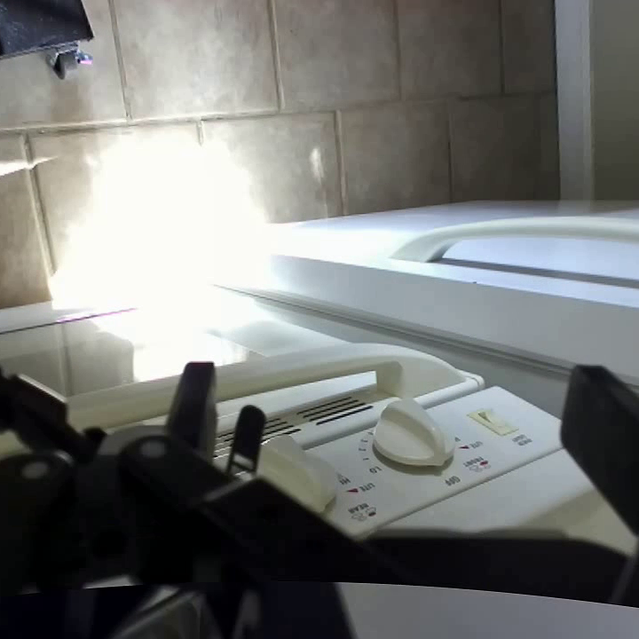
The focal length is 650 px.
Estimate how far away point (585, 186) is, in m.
1.553
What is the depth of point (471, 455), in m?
0.408
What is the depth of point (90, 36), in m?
0.935
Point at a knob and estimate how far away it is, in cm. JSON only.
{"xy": [411, 440], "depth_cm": 39.6}
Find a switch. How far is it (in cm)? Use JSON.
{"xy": [486, 418], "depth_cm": 45.1}
